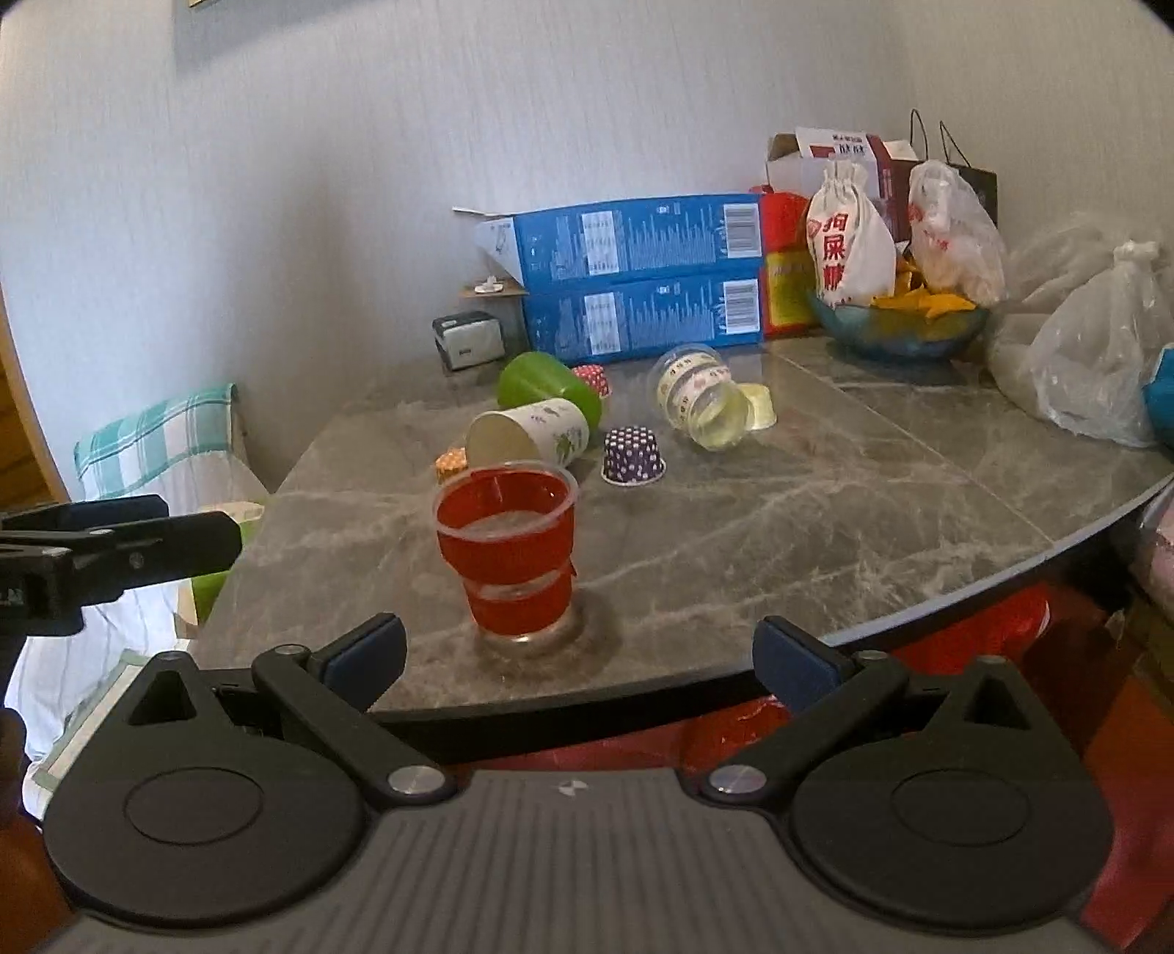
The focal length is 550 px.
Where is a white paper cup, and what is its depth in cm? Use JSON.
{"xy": [552, 432], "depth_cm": 38.8}
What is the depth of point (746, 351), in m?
0.652
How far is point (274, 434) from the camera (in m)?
0.907
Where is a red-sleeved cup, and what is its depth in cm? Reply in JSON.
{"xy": [519, 548], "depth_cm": 24.0}
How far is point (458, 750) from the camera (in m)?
0.240
